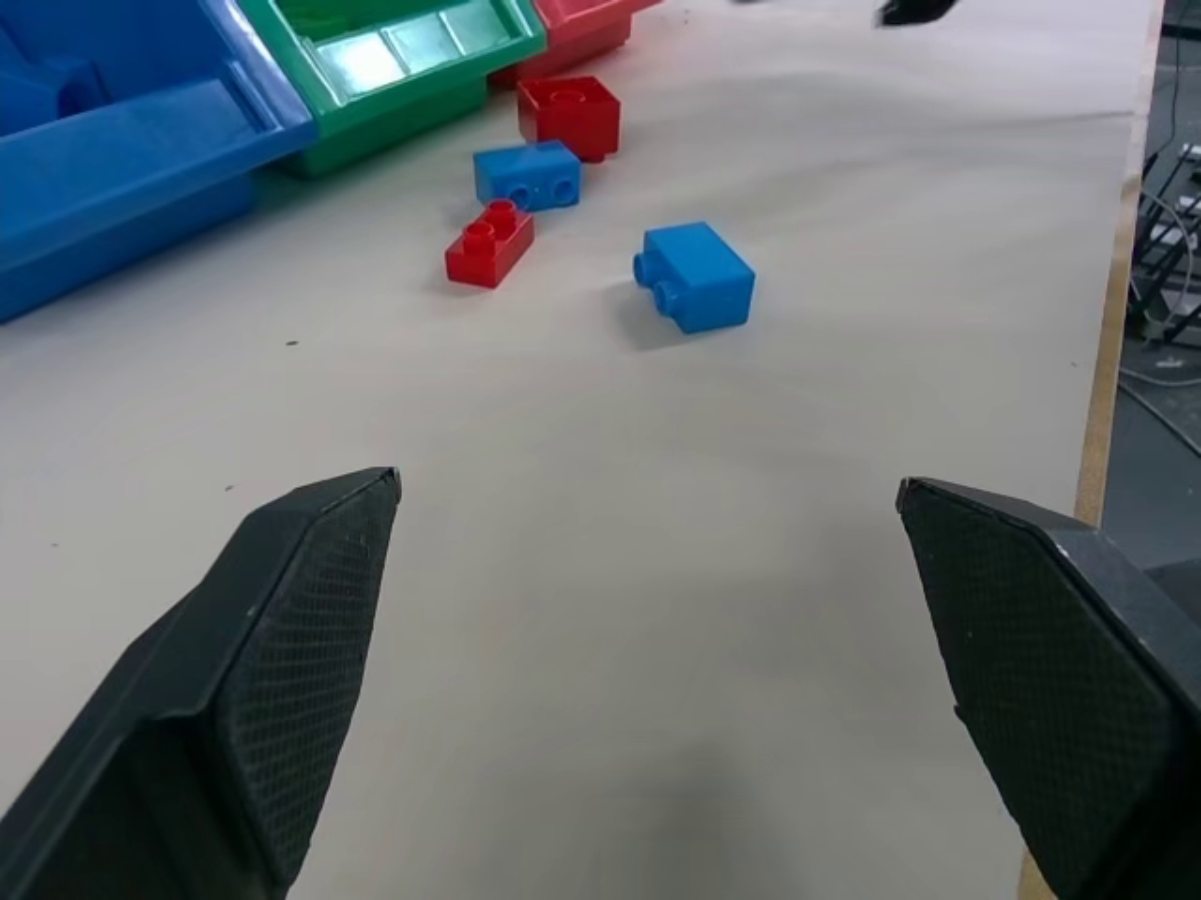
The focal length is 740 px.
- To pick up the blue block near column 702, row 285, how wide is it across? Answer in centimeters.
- Around 2.7 cm.
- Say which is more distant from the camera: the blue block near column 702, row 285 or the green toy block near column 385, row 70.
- The green toy block.
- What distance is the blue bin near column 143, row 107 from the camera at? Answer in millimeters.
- Around 197 mm.
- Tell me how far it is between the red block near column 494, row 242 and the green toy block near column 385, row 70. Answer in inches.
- Around 3.5 in.
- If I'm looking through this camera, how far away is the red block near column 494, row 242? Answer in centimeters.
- Around 22.1 cm.
